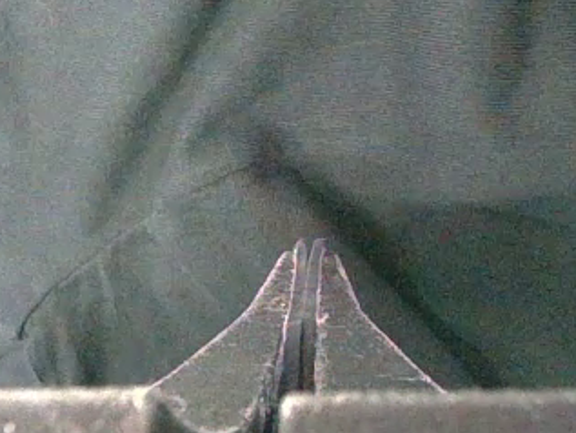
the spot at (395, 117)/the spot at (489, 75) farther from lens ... The spot at (395, 117).
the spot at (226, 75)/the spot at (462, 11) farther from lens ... The spot at (226, 75).
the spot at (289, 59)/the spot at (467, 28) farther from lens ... The spot at (289, 59).
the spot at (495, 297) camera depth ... 6 inches.
